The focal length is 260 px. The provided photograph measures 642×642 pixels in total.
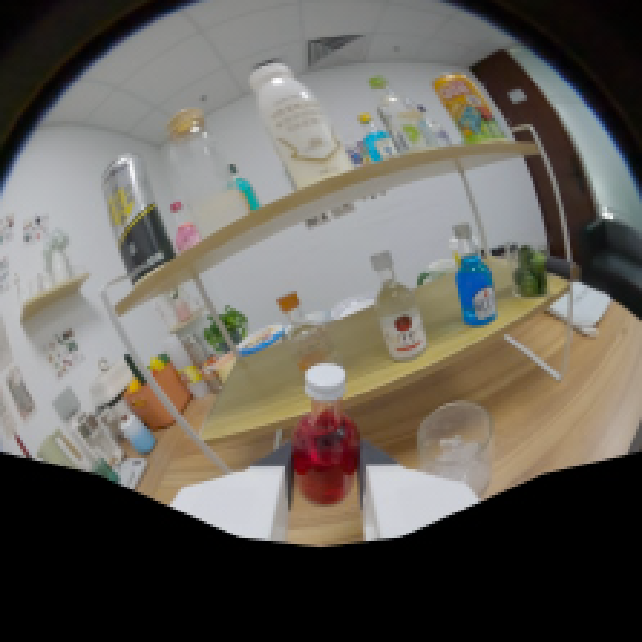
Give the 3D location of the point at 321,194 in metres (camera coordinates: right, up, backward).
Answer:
(0.000, 0.086, -0.156)

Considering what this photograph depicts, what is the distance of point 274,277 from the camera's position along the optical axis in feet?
6.543

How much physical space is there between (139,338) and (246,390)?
1.069 metres

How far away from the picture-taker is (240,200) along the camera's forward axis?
0.187m

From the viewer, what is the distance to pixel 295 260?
1.953m

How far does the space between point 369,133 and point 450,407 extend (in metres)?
0.311

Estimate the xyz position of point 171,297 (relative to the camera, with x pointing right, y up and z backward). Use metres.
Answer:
(-0.871, 0.134, -1.278)

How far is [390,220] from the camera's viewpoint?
1861mm

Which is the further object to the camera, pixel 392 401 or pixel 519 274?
pixel 392 401

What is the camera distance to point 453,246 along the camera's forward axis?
0.612 metres

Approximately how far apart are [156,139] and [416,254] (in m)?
2.572

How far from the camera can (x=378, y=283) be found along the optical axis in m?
2.032

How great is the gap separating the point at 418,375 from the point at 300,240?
1.844 metres

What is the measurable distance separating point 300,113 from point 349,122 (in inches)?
81.51

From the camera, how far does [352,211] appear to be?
1.835 m

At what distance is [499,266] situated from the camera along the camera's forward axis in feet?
1.018

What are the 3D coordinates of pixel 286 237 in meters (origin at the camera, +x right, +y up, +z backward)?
(-0.271, 0.657, -1.893)

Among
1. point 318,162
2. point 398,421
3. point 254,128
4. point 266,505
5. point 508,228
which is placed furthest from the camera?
point 508,228

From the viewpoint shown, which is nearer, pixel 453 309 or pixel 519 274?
pixel 519 274

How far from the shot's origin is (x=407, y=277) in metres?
2.021

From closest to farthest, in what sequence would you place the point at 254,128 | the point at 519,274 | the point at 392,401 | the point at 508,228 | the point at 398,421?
the point at 519,274 → the point at 398,421 → the point at 392,401 → the point at 254,128 → the point at 508,228

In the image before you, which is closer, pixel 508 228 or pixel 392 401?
pixel 392 401

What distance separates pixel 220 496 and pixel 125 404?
0.799 m
